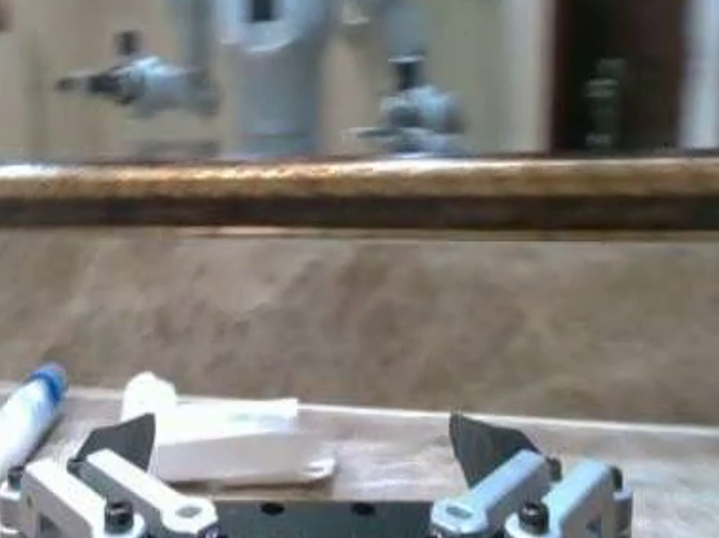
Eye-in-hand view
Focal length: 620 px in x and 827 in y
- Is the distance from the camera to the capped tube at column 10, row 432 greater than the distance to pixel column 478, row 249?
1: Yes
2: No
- 2
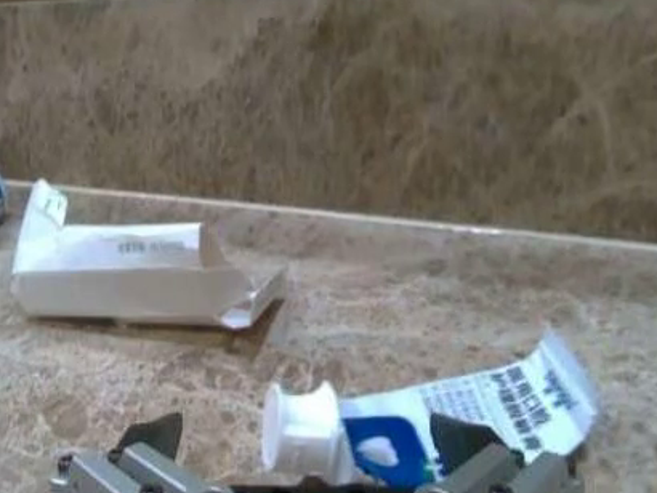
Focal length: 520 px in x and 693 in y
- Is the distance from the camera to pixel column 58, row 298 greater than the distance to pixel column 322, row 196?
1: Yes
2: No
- 2
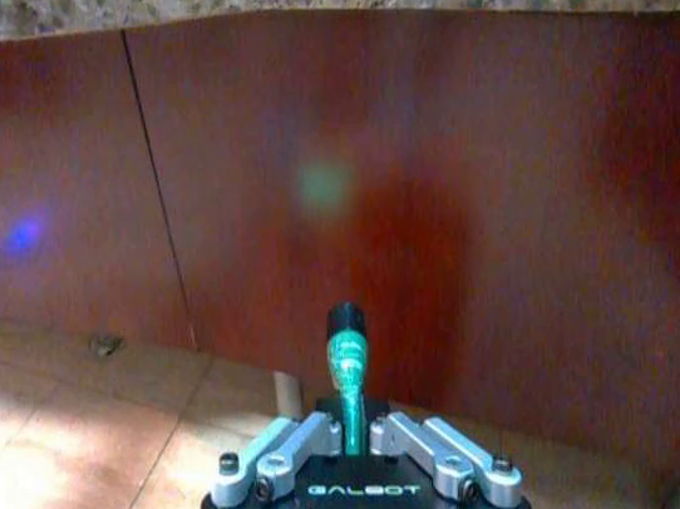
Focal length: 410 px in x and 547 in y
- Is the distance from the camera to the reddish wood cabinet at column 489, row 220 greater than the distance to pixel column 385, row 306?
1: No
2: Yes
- 1
